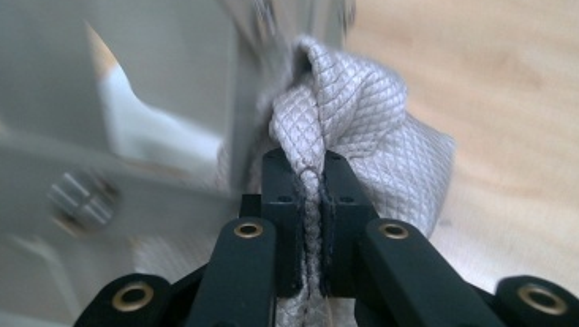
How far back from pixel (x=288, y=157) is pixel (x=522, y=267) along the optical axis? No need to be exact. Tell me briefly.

Estimated 35 millimetres.

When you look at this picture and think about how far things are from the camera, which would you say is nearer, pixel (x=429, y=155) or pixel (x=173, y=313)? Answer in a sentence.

Pixel (x=173, y=313) is closer.

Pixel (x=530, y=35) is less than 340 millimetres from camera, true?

yes

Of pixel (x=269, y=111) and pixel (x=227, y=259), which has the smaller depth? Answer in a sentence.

Pixel (x=227, y=259) is closer to the camera.

